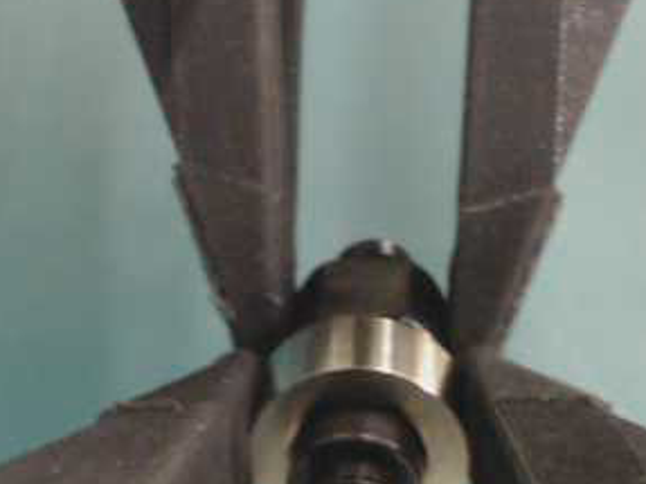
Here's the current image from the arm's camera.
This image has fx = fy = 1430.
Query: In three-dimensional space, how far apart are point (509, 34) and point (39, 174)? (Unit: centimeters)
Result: 20.9cm
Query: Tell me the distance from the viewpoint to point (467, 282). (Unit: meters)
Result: 0.141m
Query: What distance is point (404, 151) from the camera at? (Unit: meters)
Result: 0.311m
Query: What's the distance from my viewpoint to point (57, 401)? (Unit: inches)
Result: 10.9in
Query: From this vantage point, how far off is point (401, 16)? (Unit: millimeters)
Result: 330mm
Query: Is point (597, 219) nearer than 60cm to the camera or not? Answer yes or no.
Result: yes
